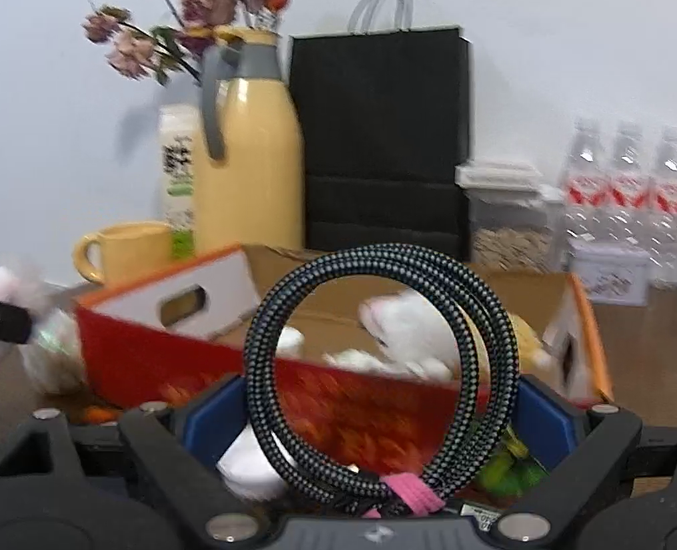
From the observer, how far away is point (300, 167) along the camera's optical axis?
0.602m

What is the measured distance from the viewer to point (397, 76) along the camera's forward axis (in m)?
0.599

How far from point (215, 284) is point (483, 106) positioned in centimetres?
46.2

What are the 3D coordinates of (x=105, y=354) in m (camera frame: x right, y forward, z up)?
(-0.157, 0.304, -0.053)

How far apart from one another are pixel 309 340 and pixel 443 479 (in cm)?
33.9

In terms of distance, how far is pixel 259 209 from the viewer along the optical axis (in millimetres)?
568

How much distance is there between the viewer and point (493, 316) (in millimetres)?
119

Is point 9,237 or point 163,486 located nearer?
point 163,486

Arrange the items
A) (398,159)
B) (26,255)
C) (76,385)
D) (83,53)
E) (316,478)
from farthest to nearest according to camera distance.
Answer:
(26,255)
(83,53)
(398,159)
(76,385)
(316,478)

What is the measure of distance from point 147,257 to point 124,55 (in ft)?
0.980

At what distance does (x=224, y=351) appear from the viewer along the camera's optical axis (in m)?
0.258

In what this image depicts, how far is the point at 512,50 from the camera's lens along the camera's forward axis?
2.072 feet

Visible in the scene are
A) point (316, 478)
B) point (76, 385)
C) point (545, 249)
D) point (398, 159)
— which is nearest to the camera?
point (316, 478)

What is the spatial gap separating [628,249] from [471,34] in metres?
0.380

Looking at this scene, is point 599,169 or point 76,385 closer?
point 76,385

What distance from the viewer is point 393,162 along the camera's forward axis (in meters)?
0.628

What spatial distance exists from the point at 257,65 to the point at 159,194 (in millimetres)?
469

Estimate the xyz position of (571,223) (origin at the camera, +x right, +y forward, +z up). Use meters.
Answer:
(0.312, 0.612, 0.069)

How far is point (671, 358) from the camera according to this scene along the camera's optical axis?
382mm

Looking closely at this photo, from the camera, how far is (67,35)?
94.1 cm

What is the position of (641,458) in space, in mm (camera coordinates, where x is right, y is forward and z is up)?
(59, 80, -37)

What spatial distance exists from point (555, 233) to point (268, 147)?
0.390m

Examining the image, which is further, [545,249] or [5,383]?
[545,249]
